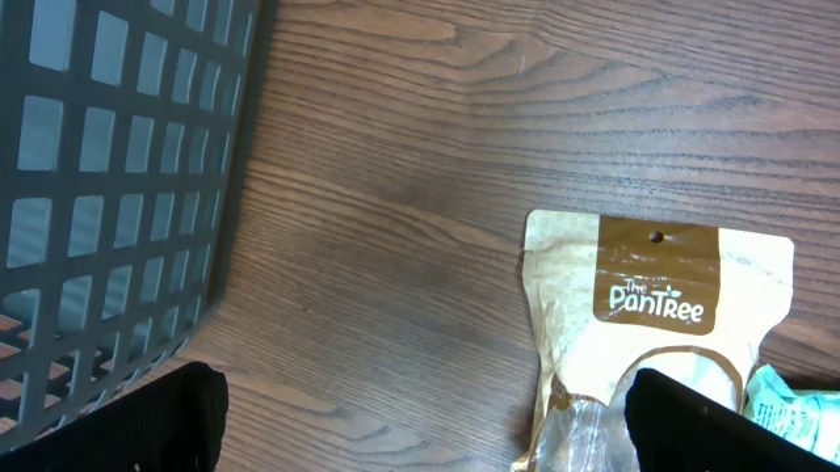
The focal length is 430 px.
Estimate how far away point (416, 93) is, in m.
0.286
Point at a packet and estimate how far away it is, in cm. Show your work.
Location: (660, 295)
Opposite edges: (535, 341), (758, 354)
Span in pixels = sqrt((758 - 535)**2 + (354 - 341)**2) = 223 px
Real span ~ 13.2 cm
Depth = focal length * real span / span in pixels = 430 * 13.2 / 223 = 25.5 cm
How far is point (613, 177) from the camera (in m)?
0.268
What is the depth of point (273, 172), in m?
0.313
